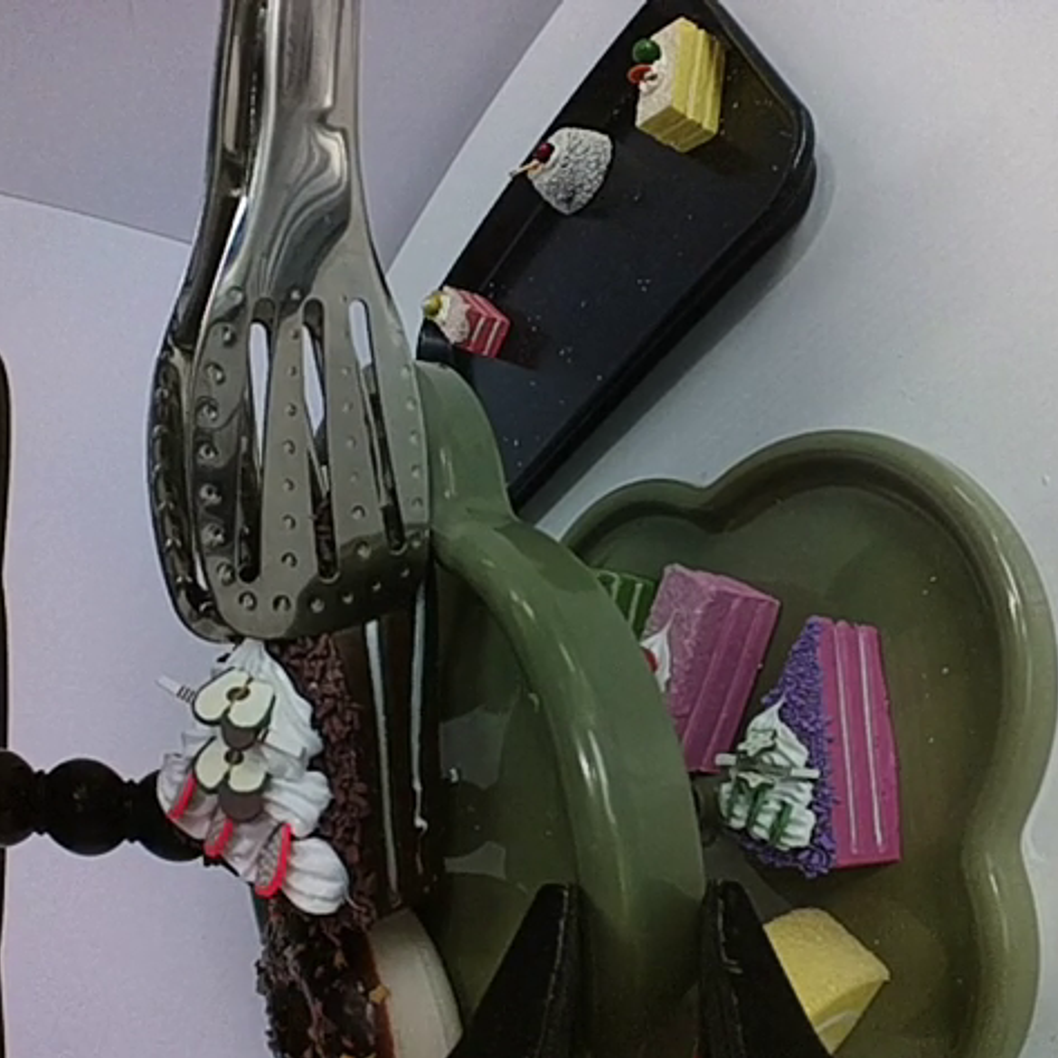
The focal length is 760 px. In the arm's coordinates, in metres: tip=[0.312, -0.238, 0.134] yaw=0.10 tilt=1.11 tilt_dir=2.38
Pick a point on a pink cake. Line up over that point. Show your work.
Pink cake: at (837, 739)
Where the gripper would land: (1048, 821)
Error right in the picture ≈ -0.051 m
Error up in the picture ≈ 0.027 m
Picture right, in the arm's axes = (cos(yaw), sin(yaw)) = (cos(0.10), sin(0.10)) = (0.995, 0.100)
Picture up, in the arm's axes = (-sin(yaw), cos(yaw)) = (-0.100, 0.995)
Move = error right × picture right + error up × picture up = -0.051 × (0.995, 0.100) + 0.027 × (-0.100, 0.995) = (-0.053, 0.022) m
Goal = tip + move = (0.312, -0.238) + (-0.053, 0.022) = (0.259, -0.216) m
Length of the move = √((-0.053)² + 0.022²) = 0.057 m
Lined up already (within 0.02 m)? 0.057 ≥ 0.02, so no
